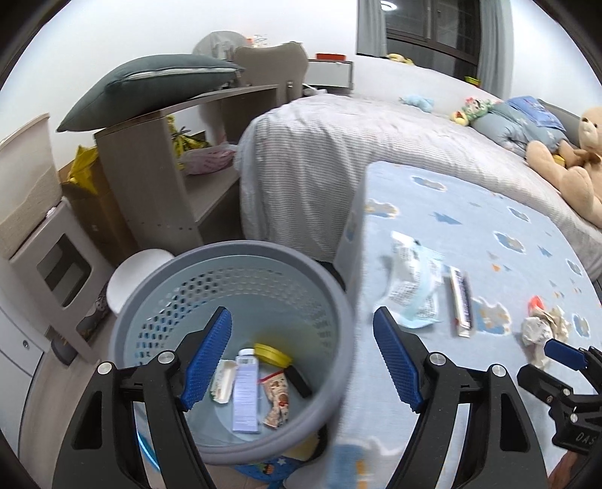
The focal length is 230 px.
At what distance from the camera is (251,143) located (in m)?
0.585

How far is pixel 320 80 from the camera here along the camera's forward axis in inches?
47.57

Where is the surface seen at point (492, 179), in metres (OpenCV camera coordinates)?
(0.531, -0.216, 0.457)

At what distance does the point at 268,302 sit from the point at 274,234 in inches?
16.72

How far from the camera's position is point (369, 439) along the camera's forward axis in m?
0.131

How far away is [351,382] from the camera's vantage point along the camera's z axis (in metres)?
0.169

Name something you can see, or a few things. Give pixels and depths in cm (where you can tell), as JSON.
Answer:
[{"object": "yellow lid", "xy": [272, 354], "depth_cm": 39.0}, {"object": "teddy bear", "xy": [577, 187]}, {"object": "beige stool", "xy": [53, 263]}, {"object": "grey perforated basket", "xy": [158, 286], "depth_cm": 26.3}, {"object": "dark pillow", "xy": [151, 83]}, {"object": "white lidded bin", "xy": [132, 275], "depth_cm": 54.6}]

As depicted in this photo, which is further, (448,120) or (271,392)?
(448,120)

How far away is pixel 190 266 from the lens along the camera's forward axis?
0.964 feet

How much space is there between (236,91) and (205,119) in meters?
1.078

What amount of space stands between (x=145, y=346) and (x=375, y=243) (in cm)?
33.2

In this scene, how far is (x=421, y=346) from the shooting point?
0.261ft

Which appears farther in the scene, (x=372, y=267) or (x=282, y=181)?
(x=282, y=181)

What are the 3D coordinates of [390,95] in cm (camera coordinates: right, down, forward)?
(72.3, -132.9, 146.4)

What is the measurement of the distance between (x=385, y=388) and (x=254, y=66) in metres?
1.578

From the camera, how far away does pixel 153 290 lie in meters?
0.256

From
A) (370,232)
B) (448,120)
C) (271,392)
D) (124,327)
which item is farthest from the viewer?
(448,120)

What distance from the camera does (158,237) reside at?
62.2 centimetres
